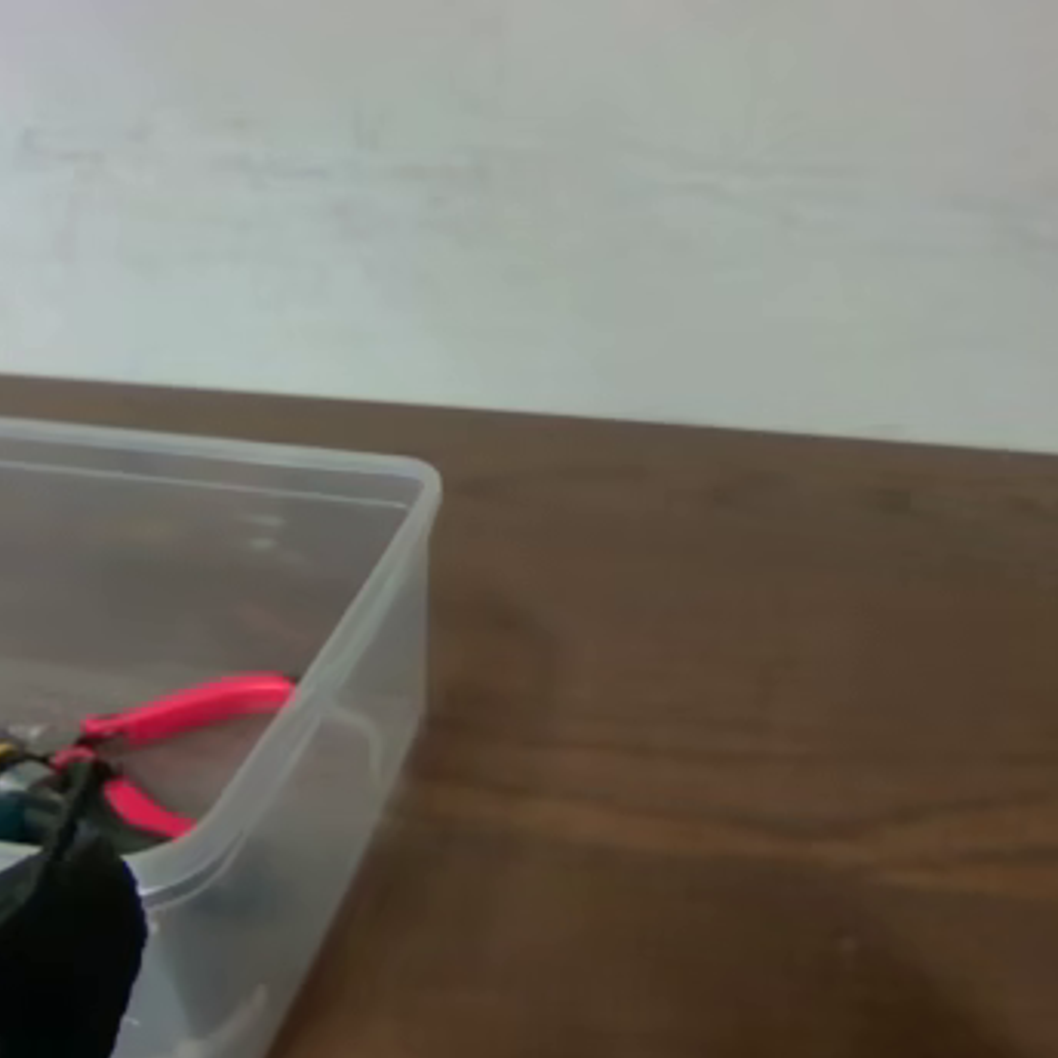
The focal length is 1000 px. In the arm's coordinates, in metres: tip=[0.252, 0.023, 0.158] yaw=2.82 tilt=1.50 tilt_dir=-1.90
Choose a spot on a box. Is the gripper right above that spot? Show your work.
Box: pixel (50, 570)
Where the gripper would land: below the image
Gap right in the image ~ -0.206 m
Gap up in the image ~ 0.253 m
Image right, in the arm's axes = (cos(yaw), sin(yaw)) = (cos(2.82), sin(2.82)) = (-0.949, 0.316)
Image up, in the arm's axes = (-sin(yaw), cos(yaw)) = (-0.316, -0.949)
Move = gap right * image right + gap up * image up = -0.206 * (-0.949, 0.316) + 0.253 * (-0.316, -0.949) = (0.116, -0.305) m
Target = tip + move = (0.252, 0.023) + (0.116, -0.305) = (0.368, -0.282) m
Distance to move = sqrt(0.116**2 + (-0.305)**2) = 0.326 m
Lined up (within 0.02 m)? 0.326 >= 0.02, so no
